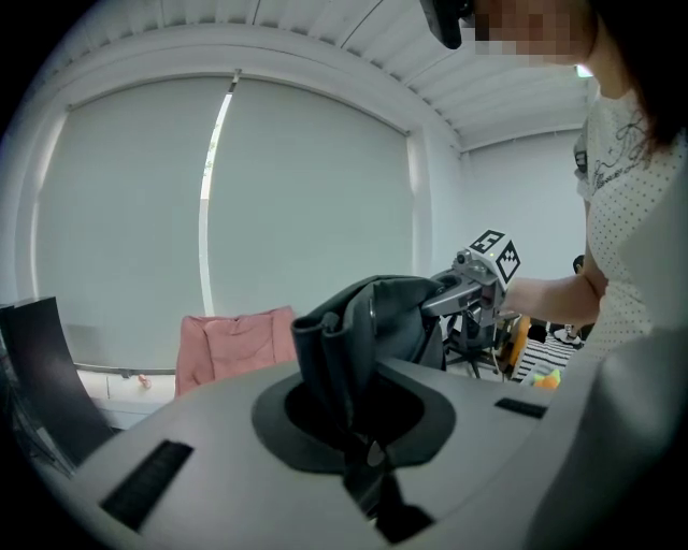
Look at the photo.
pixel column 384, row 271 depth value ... 146.1 centimeters.
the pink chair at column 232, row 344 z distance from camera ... 73.3 centimeters.
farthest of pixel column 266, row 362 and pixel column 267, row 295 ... Pixel column 267, row 295.
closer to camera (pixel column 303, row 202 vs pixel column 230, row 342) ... Pixel column 230, row 342.
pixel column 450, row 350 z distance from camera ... 162.6 centimeters.
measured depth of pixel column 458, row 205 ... 174.5 centimeters.
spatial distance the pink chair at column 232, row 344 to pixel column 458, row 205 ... 261.3 centimeters.
